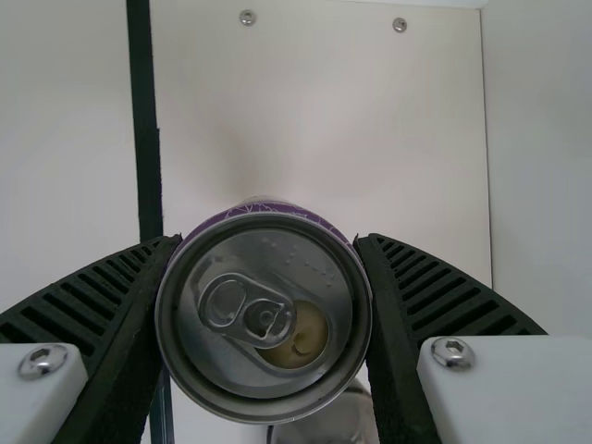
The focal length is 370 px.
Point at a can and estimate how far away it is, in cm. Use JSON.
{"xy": [264, 312], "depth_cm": 9.0}
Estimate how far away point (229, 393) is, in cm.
9.3
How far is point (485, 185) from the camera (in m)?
0.348
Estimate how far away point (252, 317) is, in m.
0.090
